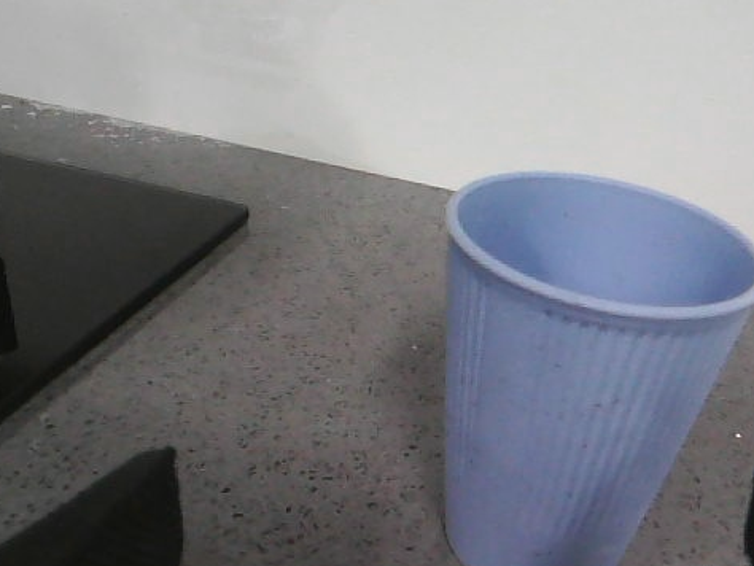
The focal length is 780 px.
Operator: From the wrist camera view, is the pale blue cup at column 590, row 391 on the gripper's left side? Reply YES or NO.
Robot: NO
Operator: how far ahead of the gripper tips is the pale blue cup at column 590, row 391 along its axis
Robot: 5.0 cm.
